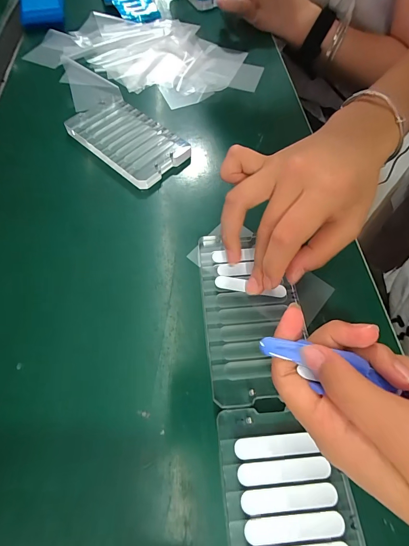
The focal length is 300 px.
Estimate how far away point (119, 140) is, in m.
0.305
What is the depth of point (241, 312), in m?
0.217
